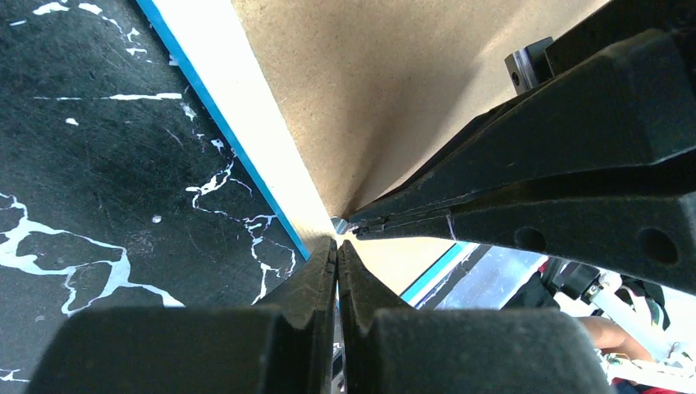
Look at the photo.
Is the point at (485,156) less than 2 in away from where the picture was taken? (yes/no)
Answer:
no
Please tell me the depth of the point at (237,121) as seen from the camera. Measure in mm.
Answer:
105 mm
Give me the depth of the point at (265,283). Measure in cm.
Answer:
17.1 cm
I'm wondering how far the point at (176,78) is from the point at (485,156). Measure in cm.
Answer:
8.8 cm
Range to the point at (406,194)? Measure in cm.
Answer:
13.0 cm
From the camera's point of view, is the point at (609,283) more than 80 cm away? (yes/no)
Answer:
yes
